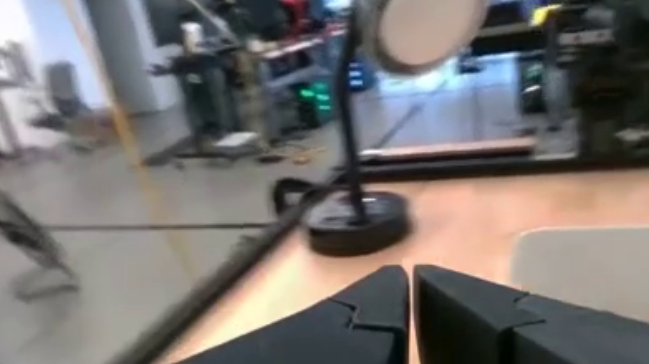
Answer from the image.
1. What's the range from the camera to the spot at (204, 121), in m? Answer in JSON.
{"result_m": 4.508}
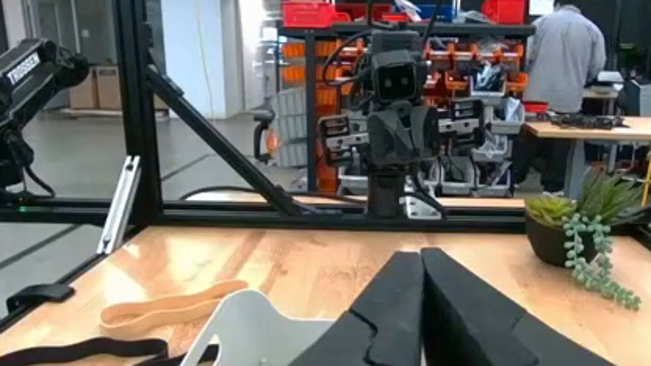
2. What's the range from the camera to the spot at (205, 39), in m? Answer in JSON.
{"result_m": 5.145}
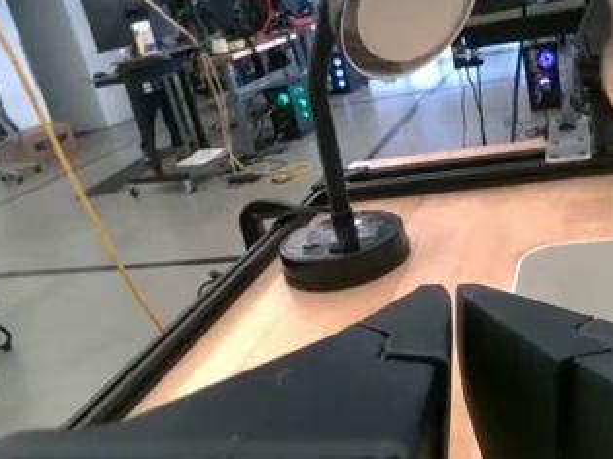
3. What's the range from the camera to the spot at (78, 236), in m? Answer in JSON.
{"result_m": 4.062}
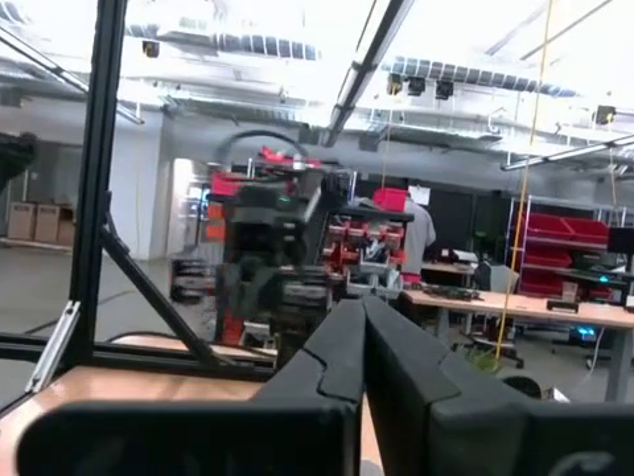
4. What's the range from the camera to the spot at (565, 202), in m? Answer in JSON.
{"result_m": 4.871}
